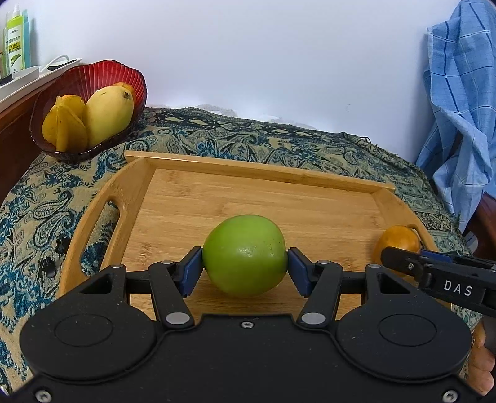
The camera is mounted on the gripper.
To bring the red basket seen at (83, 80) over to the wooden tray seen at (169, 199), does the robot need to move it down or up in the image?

Down.

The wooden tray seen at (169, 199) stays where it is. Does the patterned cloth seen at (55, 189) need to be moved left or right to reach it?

Right.

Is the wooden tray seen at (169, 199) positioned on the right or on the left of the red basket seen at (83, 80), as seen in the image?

Right.

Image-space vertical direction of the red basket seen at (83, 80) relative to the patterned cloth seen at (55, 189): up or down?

Up.

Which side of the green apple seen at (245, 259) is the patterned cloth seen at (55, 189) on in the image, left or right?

Left.

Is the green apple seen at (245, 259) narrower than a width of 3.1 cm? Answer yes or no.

No.

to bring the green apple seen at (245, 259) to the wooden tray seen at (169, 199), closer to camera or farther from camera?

Farther.

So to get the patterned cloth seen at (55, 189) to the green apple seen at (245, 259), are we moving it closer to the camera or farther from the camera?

Closer.

